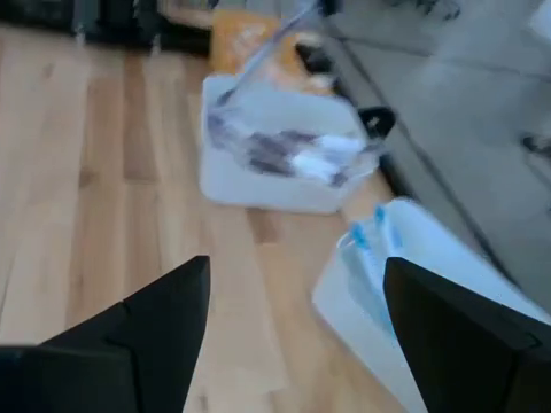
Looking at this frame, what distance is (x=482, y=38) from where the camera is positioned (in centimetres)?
459.5

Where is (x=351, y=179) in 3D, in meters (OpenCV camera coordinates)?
(0.083, -0.029, 0.411)

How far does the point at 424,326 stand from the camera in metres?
0.085

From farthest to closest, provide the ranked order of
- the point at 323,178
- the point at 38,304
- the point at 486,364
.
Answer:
the point at 323,178, the point at 38,304, the point at 486,364

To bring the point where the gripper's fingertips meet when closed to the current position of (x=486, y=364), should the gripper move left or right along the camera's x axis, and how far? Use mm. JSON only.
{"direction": "right", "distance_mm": 30}

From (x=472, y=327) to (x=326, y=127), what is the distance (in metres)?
0.457

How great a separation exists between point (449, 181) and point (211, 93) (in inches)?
86.58

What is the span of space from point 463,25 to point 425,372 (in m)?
5.683

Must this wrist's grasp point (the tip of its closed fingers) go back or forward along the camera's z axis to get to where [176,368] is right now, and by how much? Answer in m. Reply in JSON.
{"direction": "back", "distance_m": 0.032}

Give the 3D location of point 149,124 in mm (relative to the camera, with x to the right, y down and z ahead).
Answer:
(-161, -105, 471)

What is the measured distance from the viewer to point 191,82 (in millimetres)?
563

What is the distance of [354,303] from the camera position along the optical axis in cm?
33.8

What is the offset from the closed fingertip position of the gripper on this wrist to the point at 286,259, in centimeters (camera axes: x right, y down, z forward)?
(0.5, 3.8, 29.3)

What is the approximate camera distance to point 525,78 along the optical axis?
4146 mm

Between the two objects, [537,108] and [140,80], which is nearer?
[140,80]

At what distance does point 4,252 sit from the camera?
30.7cm

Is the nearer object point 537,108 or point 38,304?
point 38,304

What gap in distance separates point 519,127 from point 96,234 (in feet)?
12.382

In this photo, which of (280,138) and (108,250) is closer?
(108,250)

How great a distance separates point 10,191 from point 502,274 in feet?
6.924

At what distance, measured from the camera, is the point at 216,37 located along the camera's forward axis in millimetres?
562

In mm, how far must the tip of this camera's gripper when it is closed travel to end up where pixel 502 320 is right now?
53

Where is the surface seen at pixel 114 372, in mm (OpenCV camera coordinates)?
(-23, 24, 52)

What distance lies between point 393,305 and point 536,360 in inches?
1.79

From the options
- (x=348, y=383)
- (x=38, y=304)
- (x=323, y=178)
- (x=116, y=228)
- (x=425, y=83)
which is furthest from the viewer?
(x=425, y=83)

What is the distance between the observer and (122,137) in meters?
0.442

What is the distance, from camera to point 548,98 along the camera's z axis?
154.06 inches
